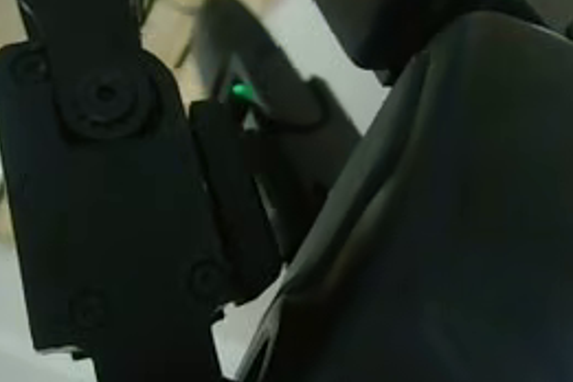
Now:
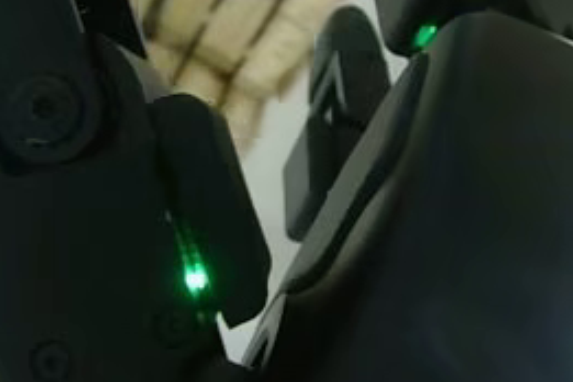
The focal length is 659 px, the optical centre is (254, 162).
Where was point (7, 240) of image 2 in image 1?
moved
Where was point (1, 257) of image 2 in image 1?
moved
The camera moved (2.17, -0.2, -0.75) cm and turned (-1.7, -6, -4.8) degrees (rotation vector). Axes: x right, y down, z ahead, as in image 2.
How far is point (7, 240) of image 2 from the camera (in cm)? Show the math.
In image 1: it moved, so can't triangulate
Depth ≈ 7.4 cm
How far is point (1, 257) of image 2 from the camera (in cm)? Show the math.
In image 1: it moved, so can't triangulate
Depth ≈ 7.4 cm
